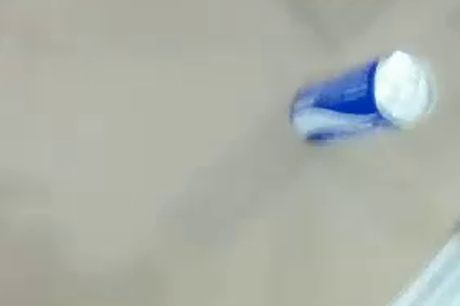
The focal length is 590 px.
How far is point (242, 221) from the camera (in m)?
0.484
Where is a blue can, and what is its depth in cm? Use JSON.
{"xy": [363, 99], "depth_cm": 39.9}
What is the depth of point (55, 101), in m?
0.430
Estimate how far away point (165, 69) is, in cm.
46.0
